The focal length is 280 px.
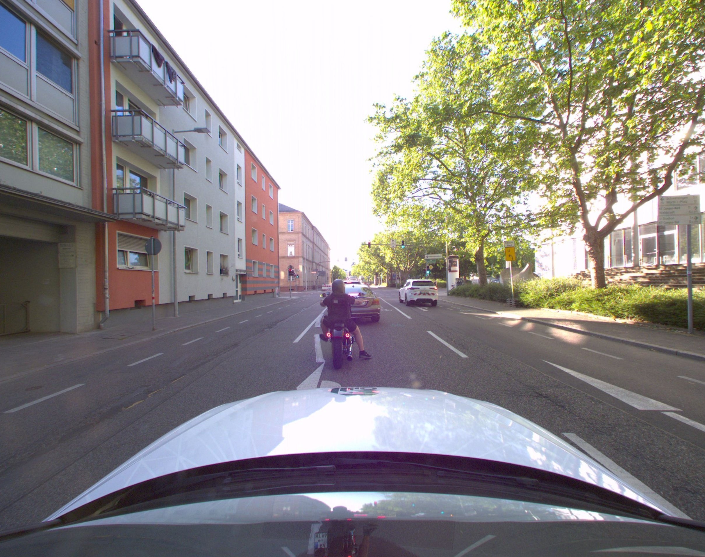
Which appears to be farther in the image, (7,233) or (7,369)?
(7,233)

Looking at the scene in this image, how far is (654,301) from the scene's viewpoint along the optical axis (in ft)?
28.1

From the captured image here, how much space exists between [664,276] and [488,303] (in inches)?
337

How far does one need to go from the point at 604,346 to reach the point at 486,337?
249 cm

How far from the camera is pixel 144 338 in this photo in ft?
28.0

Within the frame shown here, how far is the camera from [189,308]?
14.7 meters

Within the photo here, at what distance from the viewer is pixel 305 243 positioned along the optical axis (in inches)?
2046

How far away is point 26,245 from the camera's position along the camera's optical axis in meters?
8.96

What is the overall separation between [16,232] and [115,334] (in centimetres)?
365

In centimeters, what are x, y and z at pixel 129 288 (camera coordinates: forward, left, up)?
(1058, 845, -39)

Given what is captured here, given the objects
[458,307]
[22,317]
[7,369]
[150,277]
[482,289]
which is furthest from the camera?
[482,289]

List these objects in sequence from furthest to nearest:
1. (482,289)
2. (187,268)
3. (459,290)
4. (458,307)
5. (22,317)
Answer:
(459,290), (482,289), (458,307), (187,268), (22,317)

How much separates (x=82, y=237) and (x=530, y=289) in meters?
18.4

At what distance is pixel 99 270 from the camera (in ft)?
30.9

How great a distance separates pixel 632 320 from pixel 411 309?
8.39m

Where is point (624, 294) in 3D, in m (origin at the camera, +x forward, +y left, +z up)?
(10.15, -9.67, -0.55)

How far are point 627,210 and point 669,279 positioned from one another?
767 centimetres

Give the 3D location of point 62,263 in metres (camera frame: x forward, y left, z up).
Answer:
(8.79, 9.15, 0.46)

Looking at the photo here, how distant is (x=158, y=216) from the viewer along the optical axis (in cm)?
1071

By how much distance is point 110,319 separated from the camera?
32.7 feet

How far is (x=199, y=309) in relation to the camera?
51.4ft

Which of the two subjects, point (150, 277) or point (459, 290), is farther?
point (459, 290)

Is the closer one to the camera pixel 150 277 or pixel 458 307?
pixel 150 277
